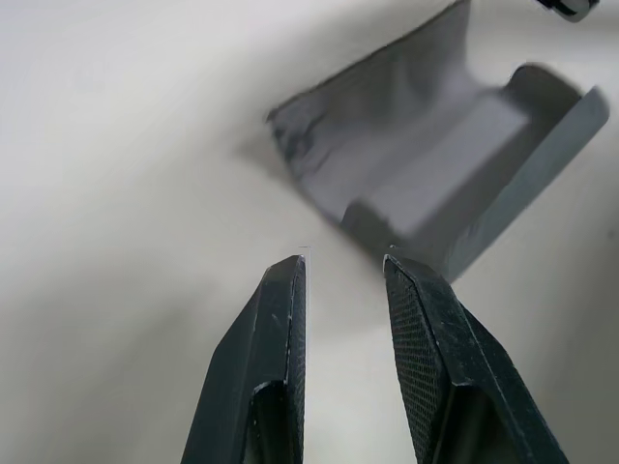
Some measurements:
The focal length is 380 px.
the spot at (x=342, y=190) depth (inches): 8.0
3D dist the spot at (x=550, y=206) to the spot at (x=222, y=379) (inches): 7.9
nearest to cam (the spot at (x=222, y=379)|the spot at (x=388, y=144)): spot at (x=222, y=379)
